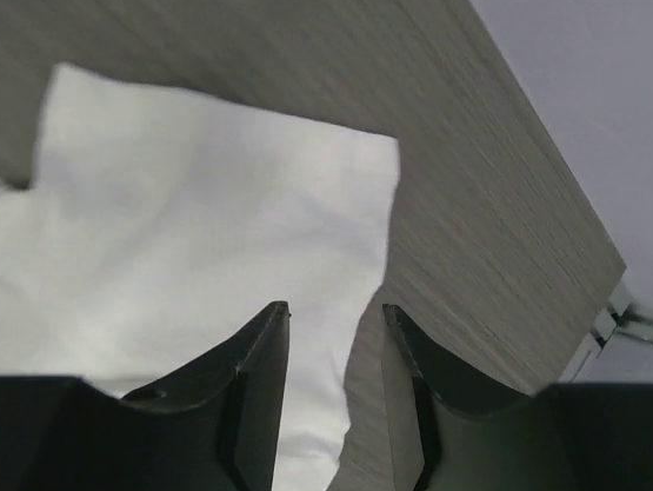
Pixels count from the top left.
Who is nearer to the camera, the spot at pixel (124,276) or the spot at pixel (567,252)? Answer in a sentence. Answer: The spot at pixel (124,276) sits closer.
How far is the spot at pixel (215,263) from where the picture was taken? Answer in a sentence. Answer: It's roughly 9.0 in from the lens.
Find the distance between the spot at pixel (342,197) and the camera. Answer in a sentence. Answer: The depth is 9.9 in.
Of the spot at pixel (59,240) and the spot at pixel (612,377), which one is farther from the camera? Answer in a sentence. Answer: The spot at pixel (612,377) is the more distant one.
